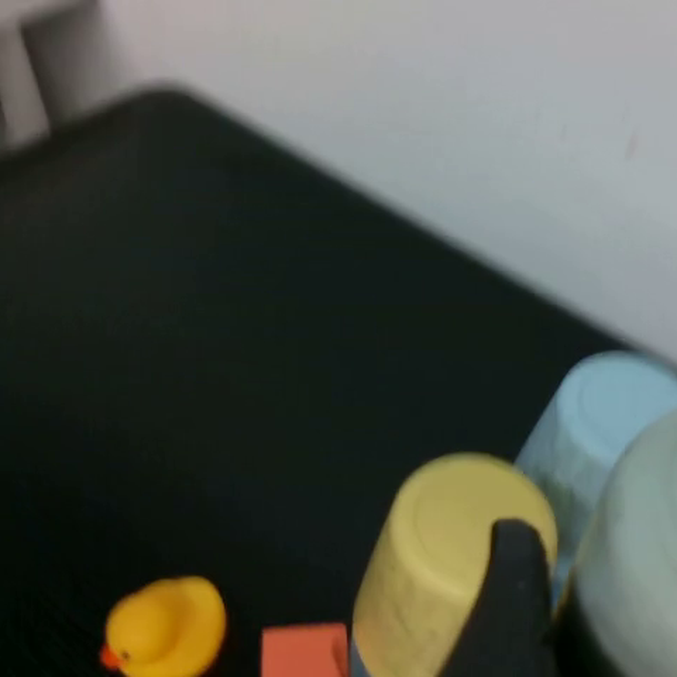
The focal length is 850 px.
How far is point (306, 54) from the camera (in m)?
0.59
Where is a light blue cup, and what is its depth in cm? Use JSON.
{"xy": [611, 395], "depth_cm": 34.0}
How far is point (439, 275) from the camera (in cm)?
59.1
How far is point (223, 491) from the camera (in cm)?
45.7
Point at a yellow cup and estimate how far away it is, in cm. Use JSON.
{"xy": [426, 567], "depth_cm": 27.6}
